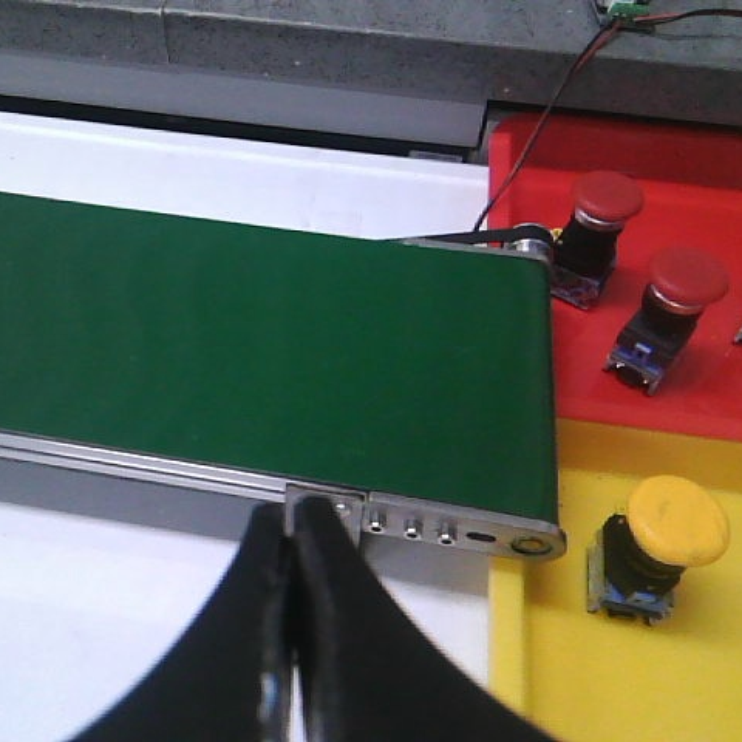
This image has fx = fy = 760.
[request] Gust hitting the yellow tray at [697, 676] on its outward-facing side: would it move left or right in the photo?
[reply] left
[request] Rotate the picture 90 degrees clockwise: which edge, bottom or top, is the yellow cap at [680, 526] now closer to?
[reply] bottom
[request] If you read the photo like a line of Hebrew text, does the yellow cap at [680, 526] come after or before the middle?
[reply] before
